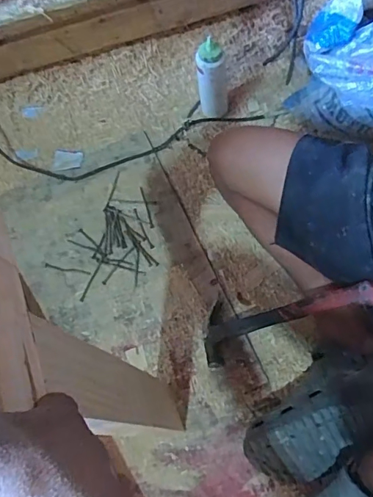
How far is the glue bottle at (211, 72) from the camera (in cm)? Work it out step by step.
Endpoints: (207, 35), (217, 118)
True size ≈ 15.8 cm
Apparent size = √((217 − 207)² + (118 − 35)²) = 84 px
Focal length ≈ 450 px
Depth = focal length × true size ÷ apparent size = 450 × 15.8 ÷ 84 = 84.6 cm
